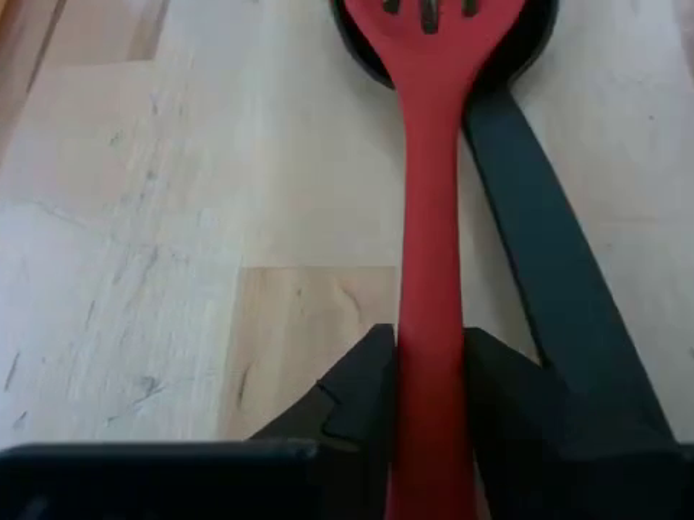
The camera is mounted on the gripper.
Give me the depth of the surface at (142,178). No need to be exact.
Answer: around 15cm
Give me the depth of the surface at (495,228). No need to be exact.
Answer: around 13cm
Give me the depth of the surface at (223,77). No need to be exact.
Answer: around 17cm
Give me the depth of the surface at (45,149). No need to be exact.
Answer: around 16cm
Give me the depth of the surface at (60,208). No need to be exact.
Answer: around 15cm
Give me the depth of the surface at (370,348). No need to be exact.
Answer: around 9cm
